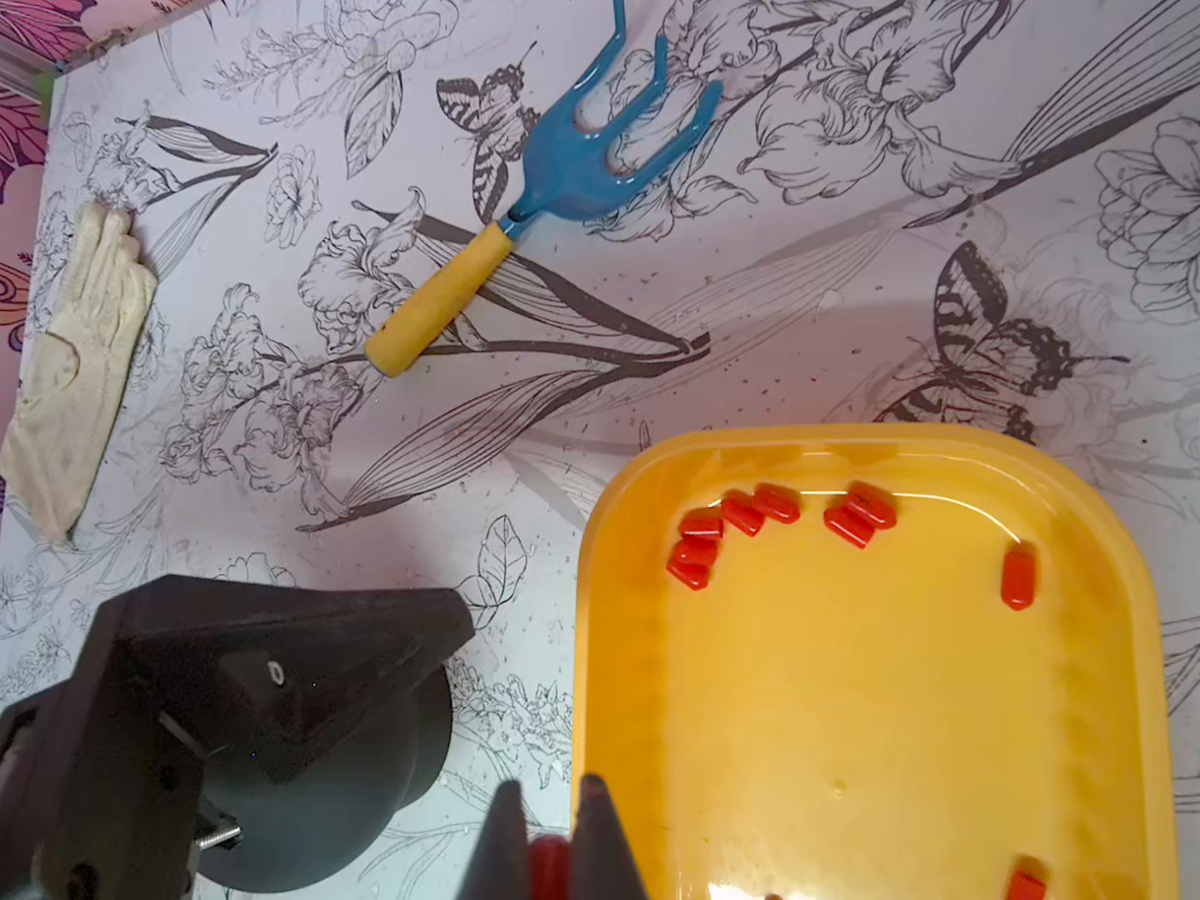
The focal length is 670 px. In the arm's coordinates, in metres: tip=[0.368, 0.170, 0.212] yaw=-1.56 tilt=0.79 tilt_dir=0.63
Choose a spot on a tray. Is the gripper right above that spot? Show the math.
Tray: pixel (899, 442)
Going straight down, the gripper lands at: (802, 651)
Offset right in the image ≈ 0.041 m
Offset up in the image ≈ 0.068 m
Image right, in the arm's axes = (cos(yaw), sin(yaw)) = (cos(-1.56), sin(-1.56)) = (0.011, -1.000)
Image up, in the arm's axes = (-sin(yaw), cos(yaw)) = (1.000, 0.011)
Move = offset right × image right + offset up × image up = 0.041 × (0.011, -1.000) + 0.068 × (1.000, 0.011) = (0.068, -0.040) m
Target = tip + move = (0.368, 0.170) + (0.068, -0.040) = (0.436, 0.130) m
Length of the move = √(0.068² + (-0.040)²) = 0.079 m
Lined up (within 0.02 m)? 0.079 ≥ 0.02, so no
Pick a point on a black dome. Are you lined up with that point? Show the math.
Black dome: pixel (325, 815)
Going straight down, the gripper lands at: (802, 651)
Offset right in the image ≈ -0.176 m
Offset up in the image ≈ -0.066 m
Image right, in the arm's axes = (cos(yaw), sin(yaw)) = (cos(-1.56), sin(-1.56)) = (0.011, -1.000)
Image up, in the arm's axes = (-sin(yaw), cos(yaw)) = (1.000, 0.011)
Move = offset right × image right + offset up × image up = -0.176 × (0.011, -1.000) + (-0.066) × (1.000, 0.011) = (-0.068, 0.175) m
Target = tip + move = (0.368, 0.170) + (-0.068, 0.175) = (0.300, 0.345) m
Length of the move = √((-0.068)² + 0.175²) = 0.188 m
Lined up (within 0.02 m)? 0.188 ≥ 0.02, so no
